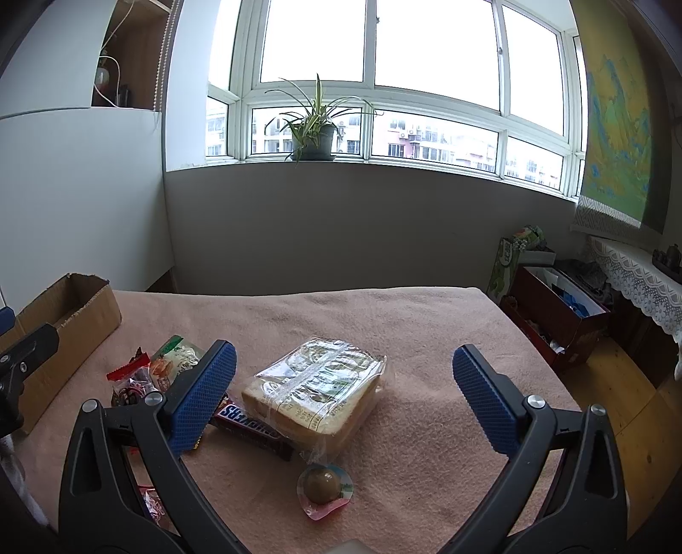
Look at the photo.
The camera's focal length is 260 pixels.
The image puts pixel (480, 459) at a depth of 6 inches.
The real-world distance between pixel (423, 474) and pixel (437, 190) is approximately 28 inches.
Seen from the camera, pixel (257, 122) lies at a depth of 51 inches.
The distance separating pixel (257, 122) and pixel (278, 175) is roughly 35 inches.
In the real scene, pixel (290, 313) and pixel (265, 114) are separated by 54 inches, point to point.
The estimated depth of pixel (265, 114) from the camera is 50 inches.
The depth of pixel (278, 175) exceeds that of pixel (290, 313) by 14 inches.
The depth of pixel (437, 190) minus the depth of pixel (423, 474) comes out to 22 inches.
